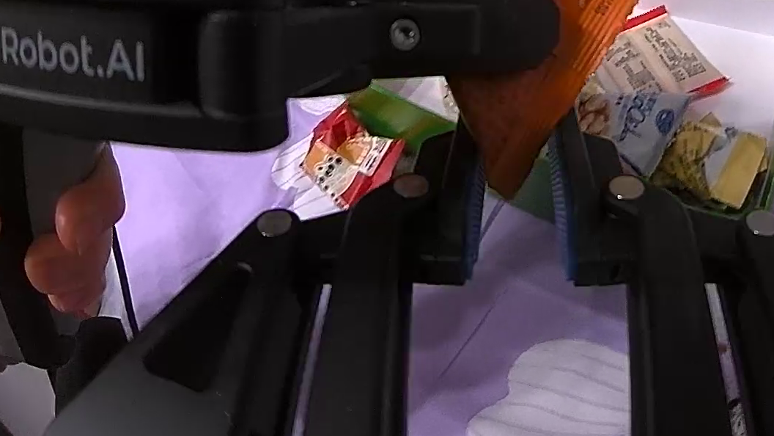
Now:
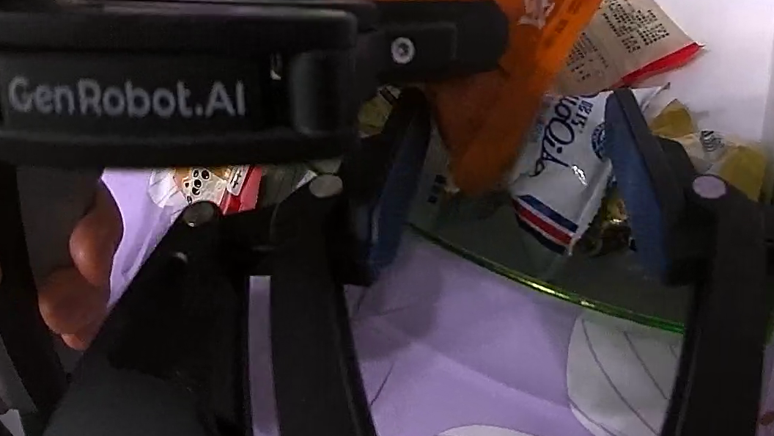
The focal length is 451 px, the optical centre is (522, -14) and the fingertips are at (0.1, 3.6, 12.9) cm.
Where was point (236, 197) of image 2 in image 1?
[369, 178]
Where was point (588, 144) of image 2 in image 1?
[653, 123]
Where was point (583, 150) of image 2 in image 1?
[650, 126]
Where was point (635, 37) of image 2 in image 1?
[682, 71]
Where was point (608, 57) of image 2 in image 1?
[662, 84]
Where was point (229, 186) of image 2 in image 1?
[362, 169]
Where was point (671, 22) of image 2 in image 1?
[708, 62]
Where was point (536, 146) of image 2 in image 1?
[621, 123]
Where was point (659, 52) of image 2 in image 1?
[698, 82]
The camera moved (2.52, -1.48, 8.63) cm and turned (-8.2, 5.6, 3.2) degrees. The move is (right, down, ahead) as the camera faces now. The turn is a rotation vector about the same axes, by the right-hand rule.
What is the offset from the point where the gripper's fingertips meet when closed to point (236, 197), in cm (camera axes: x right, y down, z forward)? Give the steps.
Match in image 1: (369, 178)
Lens distortion: too large to triangulate
Depth ≈ 17.1 cm
Right of the camera ≈ -14.1 cm
Down from the camera ≈ 10.4 cm
From the fingertips = (right, down, depth) − fingertips = (-14.1, 10.4, 17.1) − (0.1, 3.6, 12.9) = (-14.2, 6.8, 4.2) cm
Between the fingers? no
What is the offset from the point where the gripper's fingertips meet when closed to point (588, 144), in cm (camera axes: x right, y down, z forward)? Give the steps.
Match in image 1: (653, 123)
Lens distortion: small
Corrected for the turn = (653, 123) rotated by (8.2, -5.6, -3.2) degrees = (608, 47)
Parallax in y = 47 − 144 = -97 px
Pixels from centre = 47 − (-14) = 61 px
Depth = (focal length × move down − pixels from centre × move ahead) / parallax = (451 × (-1.48) − 61 × 8.63) / (-97) = (-667.48 − 526.43) / (-97) = -1193.91 / (-97) = 12.3 cm
Right of the camera ≈ 1.9 cm
Down from the camera ≈ 4.5 cm
From the fingertips = (right, down, depth) − fingertips = (1.9, 4.5, 12.3) − (0.1, 3.6, 12.9) = (1.8, 0.9, -0.6) cm
Between the fingers? yes
